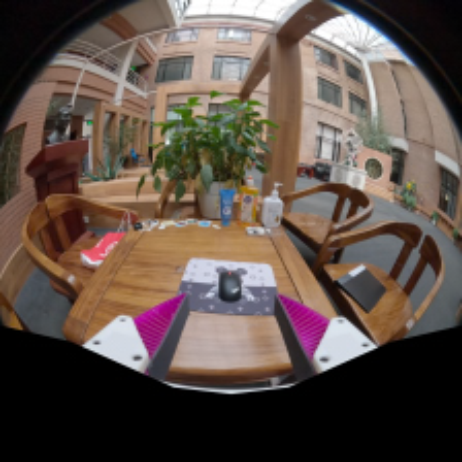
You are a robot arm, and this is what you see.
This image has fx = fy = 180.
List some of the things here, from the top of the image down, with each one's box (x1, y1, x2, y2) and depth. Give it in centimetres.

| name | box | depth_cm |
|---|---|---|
| orange liquid bottle | [239, 175, 258, 227] | 74.2 |
| wooden chair | [155, 179, 198, 219] | 109.5 |
| wooden chair | [280, 184, 373, 254] | 118.8 |
| white pump bottle | [262, 184, 283, 227] | 76.8 |
| blue tube | [221, 190, 235, 227] | 74.9 |
| red bag | [80, 212, 130, 268] | 64.0 |
| black notebook | [336, 264, 386, 314] | 66.6 |
| black computer mouse | [219, 270, 241, 301] | 43.2 |

